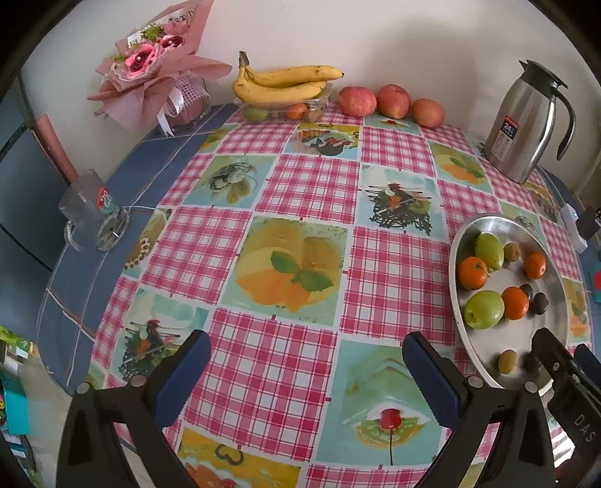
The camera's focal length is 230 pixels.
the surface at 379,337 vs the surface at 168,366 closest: surface at 168,366
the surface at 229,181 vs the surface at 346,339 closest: surface at 346,339
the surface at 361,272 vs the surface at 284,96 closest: surface at 361,272
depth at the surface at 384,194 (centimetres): 29
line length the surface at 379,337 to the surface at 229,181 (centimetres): 29
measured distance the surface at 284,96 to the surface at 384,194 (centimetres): 26
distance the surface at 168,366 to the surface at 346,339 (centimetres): 16
